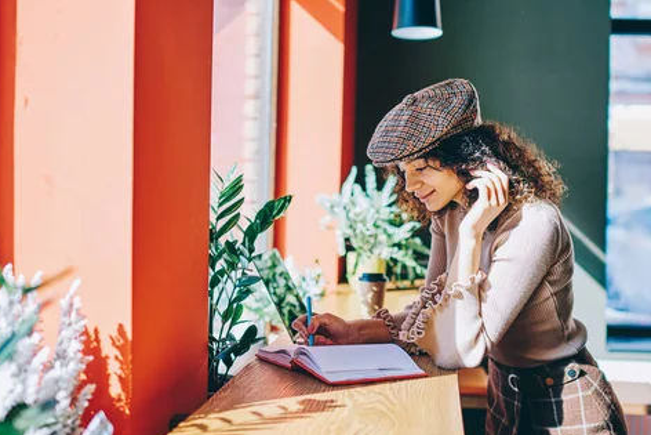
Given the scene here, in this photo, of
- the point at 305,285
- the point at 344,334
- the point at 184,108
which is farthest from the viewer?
the point at 305,285

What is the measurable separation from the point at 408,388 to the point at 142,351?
1.94 ft

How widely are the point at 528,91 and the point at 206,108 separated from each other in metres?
2.98

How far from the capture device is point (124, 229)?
1.37 m

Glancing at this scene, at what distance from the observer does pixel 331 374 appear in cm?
173

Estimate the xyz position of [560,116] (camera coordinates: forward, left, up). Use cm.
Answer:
(431, -135, 58)

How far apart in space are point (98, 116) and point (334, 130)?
8.52 ft

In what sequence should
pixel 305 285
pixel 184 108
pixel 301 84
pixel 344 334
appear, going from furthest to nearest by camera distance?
1. pixel 301 84
2. pixel 305 285
3. pixel 344 334
4. pixel 184 108

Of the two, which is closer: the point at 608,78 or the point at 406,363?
the point at 406,363

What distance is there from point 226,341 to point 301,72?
7.29ft

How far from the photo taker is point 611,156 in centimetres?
445

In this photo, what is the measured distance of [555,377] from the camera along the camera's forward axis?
70.8 inches

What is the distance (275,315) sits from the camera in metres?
2.59

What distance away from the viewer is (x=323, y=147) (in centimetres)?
391

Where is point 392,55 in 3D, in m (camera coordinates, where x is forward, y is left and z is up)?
(4.44, -0.40, 0.95)

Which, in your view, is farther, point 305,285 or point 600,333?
point 600,333

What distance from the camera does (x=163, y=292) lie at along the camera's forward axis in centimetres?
154

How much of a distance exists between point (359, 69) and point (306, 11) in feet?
2.23

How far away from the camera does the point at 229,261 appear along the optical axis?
78.0 inches

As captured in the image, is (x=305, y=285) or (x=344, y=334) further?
(x=305, y=285)

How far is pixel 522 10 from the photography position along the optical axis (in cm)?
433

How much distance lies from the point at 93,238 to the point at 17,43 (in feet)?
1.26

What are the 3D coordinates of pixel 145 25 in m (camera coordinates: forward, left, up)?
(1.40, 0.34, 0.36)
